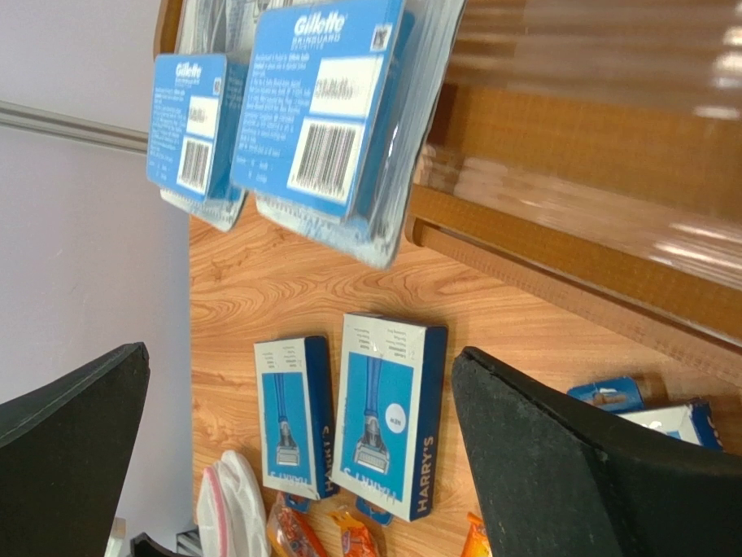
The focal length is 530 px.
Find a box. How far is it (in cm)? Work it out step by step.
Position in the image: (394, 350)
Endpoints: (380, 507), (396, 320)
Size in pixels = sqrt((396 - 380)^2 + (507 - 320)^2) = 188 px
Actual size ≈ 19.0 cm
Depth = focal length * actual size / size in pixels = 530 * 19.0 / 188 = 53.6 cm
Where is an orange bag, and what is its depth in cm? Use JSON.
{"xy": [358, 543], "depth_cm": 56.2}
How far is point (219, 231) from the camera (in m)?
0.886
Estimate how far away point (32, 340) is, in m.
0.852
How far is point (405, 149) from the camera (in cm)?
16.4
